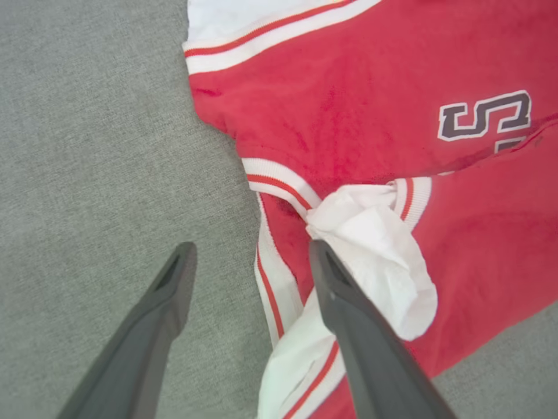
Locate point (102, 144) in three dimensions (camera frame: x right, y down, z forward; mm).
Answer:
(-112, -41, 170)

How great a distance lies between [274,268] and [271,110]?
0.089 meters

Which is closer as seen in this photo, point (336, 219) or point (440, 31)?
point (336, 219)

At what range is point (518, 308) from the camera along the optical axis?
0.172 metres

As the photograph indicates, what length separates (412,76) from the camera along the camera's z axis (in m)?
0.179

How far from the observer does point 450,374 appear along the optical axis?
0.171 m

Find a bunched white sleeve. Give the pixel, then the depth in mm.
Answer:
[382, 262], 128 mm

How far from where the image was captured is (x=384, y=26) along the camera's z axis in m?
0.180

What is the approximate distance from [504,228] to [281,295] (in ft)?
0.448

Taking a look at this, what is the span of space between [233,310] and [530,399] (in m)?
0.189

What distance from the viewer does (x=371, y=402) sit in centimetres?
5.8

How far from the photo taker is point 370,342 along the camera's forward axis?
0.067 meters

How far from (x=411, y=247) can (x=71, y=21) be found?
0.252 meters

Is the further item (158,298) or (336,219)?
(336,219)

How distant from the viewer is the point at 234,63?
16.5 cm

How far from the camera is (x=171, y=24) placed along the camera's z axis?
7.14 inches

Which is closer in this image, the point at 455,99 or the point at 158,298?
the point at 158,298

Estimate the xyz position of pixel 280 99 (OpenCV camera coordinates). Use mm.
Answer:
(1, -63, 163)
